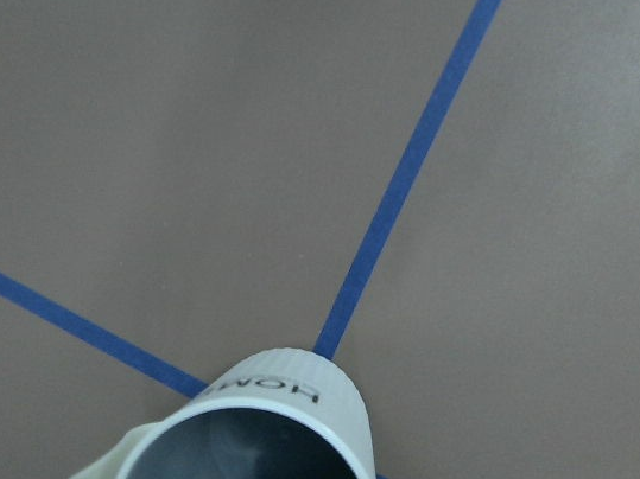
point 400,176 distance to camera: 0.252 m
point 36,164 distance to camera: 0.266 m
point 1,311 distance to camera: 0.265 m
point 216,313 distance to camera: 0.257 m
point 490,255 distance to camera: 0.248 m
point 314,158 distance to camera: 0.255 m
